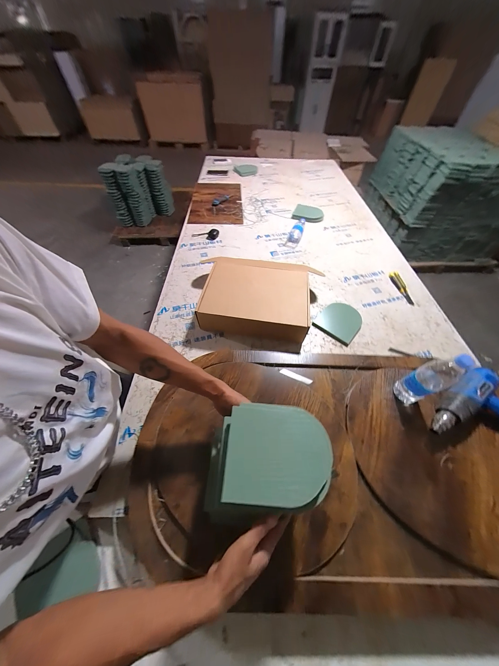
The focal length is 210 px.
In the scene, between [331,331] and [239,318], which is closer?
[239,318]

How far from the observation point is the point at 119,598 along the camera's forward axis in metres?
0.30

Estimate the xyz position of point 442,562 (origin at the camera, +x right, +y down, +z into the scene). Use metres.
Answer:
(0.398, 0.472, 0.431)

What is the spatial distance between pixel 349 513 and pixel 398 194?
2.61 meters

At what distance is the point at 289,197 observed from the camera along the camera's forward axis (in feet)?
4.72

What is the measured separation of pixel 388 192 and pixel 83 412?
2884 millimetres

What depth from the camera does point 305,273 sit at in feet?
2.61

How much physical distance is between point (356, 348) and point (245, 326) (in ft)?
1.35

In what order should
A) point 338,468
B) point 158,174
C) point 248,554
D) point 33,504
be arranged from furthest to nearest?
point 158,174
point 338,468
point 248,554
point 33,504

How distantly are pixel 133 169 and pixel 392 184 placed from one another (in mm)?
2453

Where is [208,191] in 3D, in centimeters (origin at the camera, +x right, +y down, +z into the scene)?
(-27.8, -96.4, 143.2)

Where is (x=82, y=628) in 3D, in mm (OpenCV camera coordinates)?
(-215, 381, 270)

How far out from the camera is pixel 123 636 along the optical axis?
26.8cm

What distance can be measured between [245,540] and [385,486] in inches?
14.86

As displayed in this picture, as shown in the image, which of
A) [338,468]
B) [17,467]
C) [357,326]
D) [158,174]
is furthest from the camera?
[158,174]

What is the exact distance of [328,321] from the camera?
0.82 metres

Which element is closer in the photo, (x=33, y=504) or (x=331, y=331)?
(x=33, y=504)

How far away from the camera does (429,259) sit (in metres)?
2.16

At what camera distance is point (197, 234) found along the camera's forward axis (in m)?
1.16

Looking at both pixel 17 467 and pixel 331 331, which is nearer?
pixel 17 467

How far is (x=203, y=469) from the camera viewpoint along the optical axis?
49.8 centimetres

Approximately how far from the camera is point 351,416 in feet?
1.96

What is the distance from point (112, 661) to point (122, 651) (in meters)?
0.01
